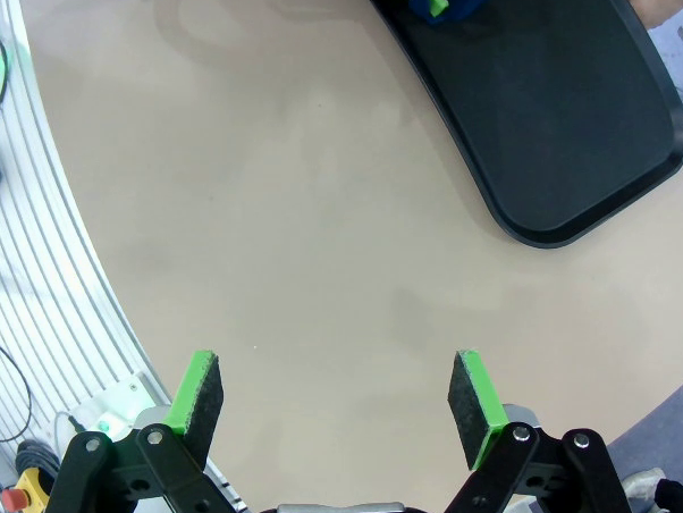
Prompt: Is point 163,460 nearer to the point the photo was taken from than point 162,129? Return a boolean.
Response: True

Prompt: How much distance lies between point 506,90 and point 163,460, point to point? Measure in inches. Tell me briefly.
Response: The real-world distance between point 506,90 and point 163,460 is approximately 13.8 inches.

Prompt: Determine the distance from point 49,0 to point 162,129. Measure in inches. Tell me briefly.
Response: The actual distance between point 49,0 and point 162,129 is close to 9.7 inches.

